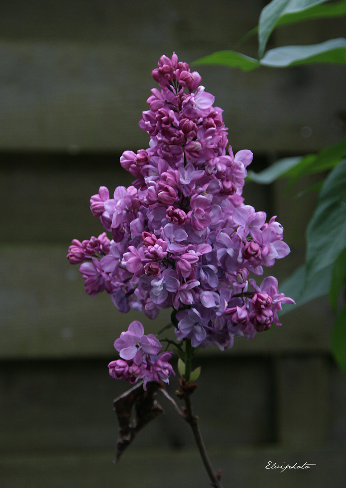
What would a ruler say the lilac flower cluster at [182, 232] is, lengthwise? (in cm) about 15.7cm
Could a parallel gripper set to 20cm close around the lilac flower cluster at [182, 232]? yes
